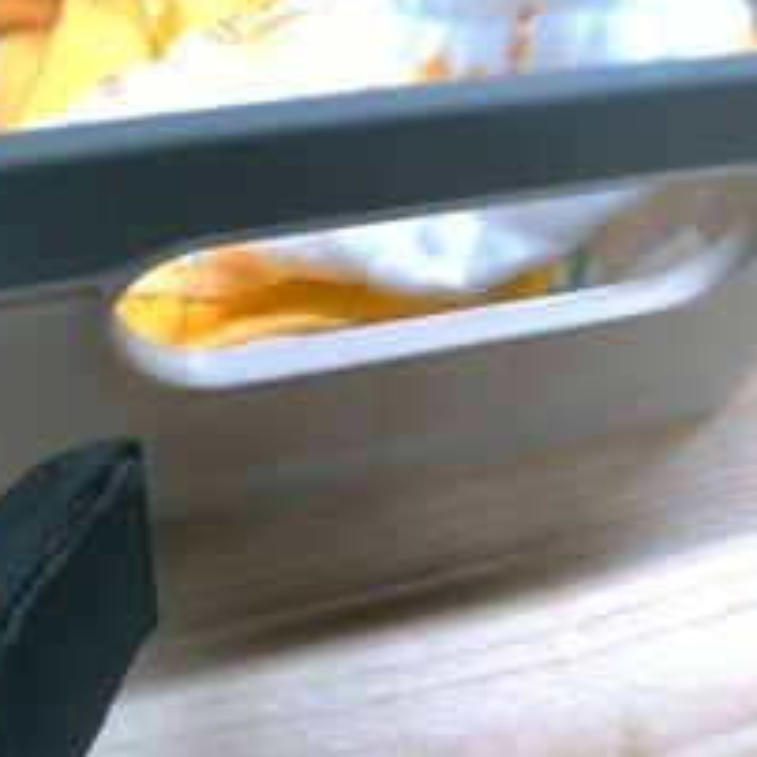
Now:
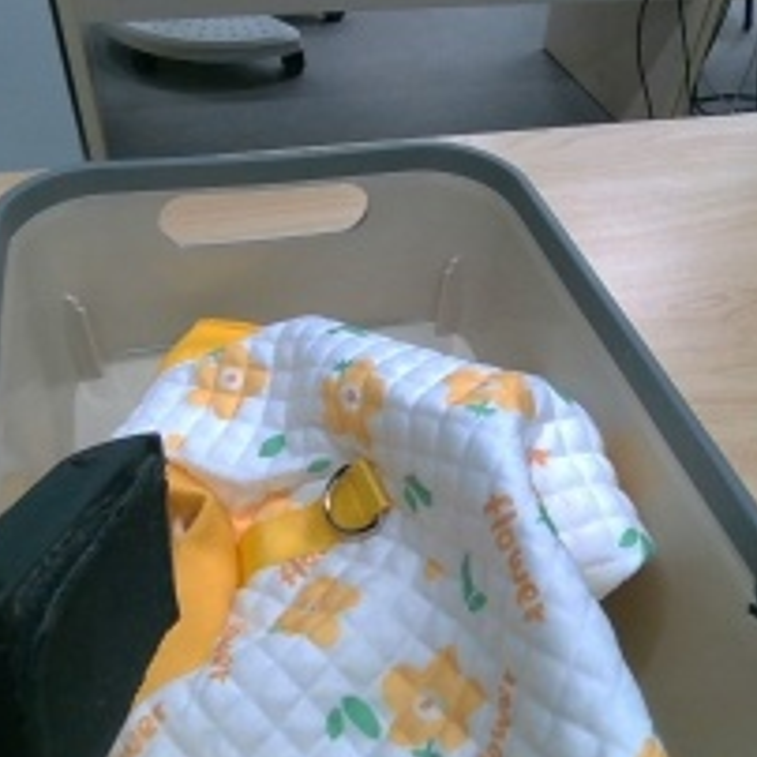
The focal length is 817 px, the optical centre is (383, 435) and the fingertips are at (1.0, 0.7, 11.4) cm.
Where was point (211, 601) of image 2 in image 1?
[113, 67]
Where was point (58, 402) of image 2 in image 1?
out of view
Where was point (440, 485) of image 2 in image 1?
out of view
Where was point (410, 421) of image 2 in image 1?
out of view
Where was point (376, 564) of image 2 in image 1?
out of view
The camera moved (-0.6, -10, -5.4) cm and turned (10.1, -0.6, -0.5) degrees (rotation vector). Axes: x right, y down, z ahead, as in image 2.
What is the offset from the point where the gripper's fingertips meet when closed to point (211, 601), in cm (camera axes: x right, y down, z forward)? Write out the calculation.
In image 1: (113, 67)
Lens distortion: small
Without the rotation = (113, 67) rotated by (-10.1, 0.6, 0.5) degrees = (141, 228)
Disparity in y = 228 - 601 = -373 px
Pixels from centre = 228 - 435 = -207 px
Depth = (focal length * move down - pixels from centre * move ahead) / disparity = (817 * (-10) - (-207) * (-5.4)) / (-373) = (-8170 - 1117.8) / (-373) = -9287.8 / (-373) = 24.9 cm
Right of the camera = (x - centre x) * depth / focal length = (211 - 383) * 24.9 / 817 = -5.2 cm
Down from the camera = (y - centre y) * depth / focal length = (601 - 435) * 24.9 / 817 = 5.1 cm
From the fingertips = (right, down, depth) - fingertips = (-5.2, 5.1, 24.9) - (1.0, 0.7, 11.4) = (-6.2, 4.4, 13.5) cm
Is that point where the fingertips would close? no
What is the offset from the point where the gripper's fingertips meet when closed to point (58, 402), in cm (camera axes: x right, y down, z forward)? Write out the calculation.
In image 1: out of view, so can't triangulate
Depth ≈ 30.6 cm
Right of the camera = (x - centre x) * depth / focal length = (58 - 383) * 30.6 / 817 = -12.2 cm
Down from the camera = (y - centre y) * depth / focal length = (402 - 435) * 30.6 / 817 = -1.2 cm
From the fingertips = (right, down, depth) - fingertips = (-12.2, -1.2, 30.6) - (1.0, 0.7, 11.4) = (-13.2, -1.9, 19.2) cm
Is that point where the fingertips would close? no
